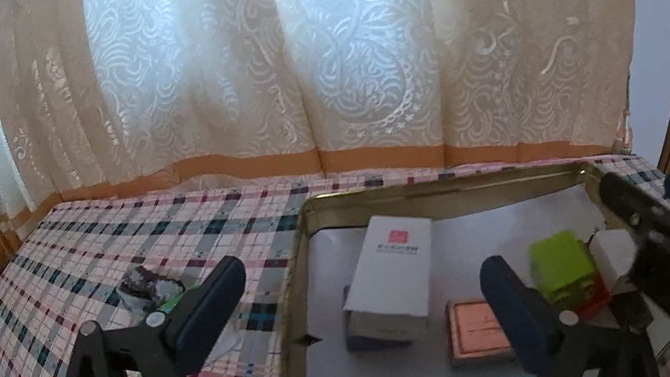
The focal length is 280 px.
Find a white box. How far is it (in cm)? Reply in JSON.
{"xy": [390, 268], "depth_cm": 14.5}
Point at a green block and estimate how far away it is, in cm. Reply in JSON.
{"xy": [562, 266], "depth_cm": 12.4}
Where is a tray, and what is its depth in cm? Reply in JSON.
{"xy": [296, 268], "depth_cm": 16.5}
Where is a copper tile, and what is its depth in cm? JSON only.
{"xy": [478, 330], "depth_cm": 13.2}
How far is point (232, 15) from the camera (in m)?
0.22
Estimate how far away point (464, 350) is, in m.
0.12
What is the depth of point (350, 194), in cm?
22.0
